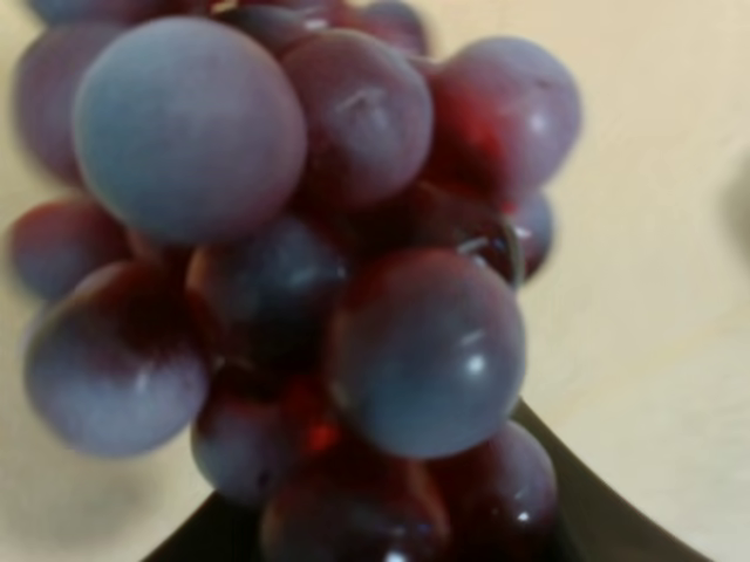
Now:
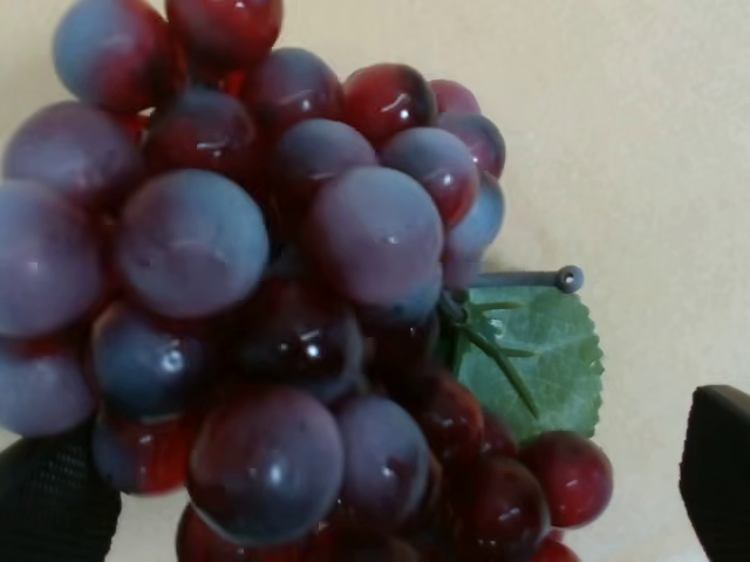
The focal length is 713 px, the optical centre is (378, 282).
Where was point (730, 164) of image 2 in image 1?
[587, 135]
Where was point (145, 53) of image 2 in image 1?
out of view
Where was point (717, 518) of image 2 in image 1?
on the gripper
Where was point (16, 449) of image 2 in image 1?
on the gripper
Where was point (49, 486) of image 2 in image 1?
on the gripper
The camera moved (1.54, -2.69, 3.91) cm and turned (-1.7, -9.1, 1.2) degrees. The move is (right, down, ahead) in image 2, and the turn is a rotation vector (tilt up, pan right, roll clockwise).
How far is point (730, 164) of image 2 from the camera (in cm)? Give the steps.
Match in image 1: (587, 135)
Lens distortion: small
Corrected for the turn = (587, 135) rotated by (1.7, 9.1, -1.2) degrees = (715, 97)
Disparity in y = 97 − 164 = -67 px
Pixels from centre = 97 − 282 = -185 px
Depth = (focal length × move down − pixels from centre × move ahead) / disparity = (713 × (-2.69) − (-185) × 3.91) / (-67) = (-1917.97 − (-723.35)) / (-67) = -1194.62 / (-67) = 17.8 cm
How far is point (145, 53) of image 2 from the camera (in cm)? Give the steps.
Match in image 1: out of view, so can't triangulate
Estimated depth ≈ 10.5 cm
